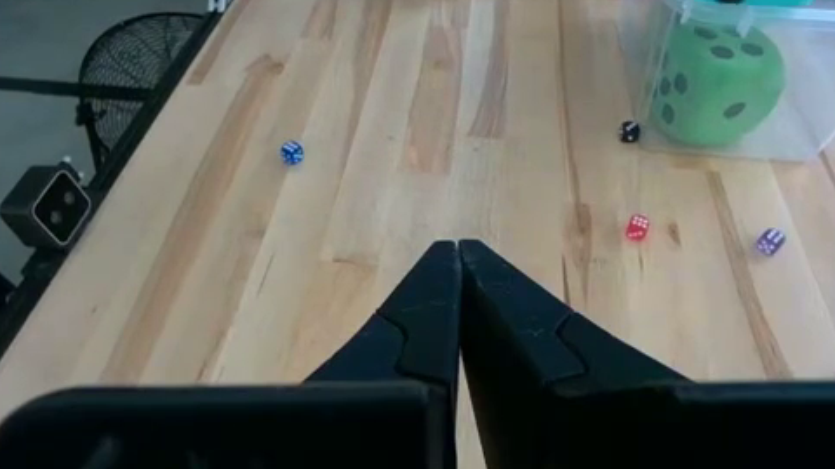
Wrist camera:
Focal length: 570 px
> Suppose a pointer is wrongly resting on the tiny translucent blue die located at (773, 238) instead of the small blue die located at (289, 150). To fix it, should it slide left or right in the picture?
Left.
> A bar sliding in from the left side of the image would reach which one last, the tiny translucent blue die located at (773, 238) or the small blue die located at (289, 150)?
The tiny translucent blue die.
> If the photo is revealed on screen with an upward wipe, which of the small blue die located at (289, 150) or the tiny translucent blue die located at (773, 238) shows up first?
The tiny translucent blue die.
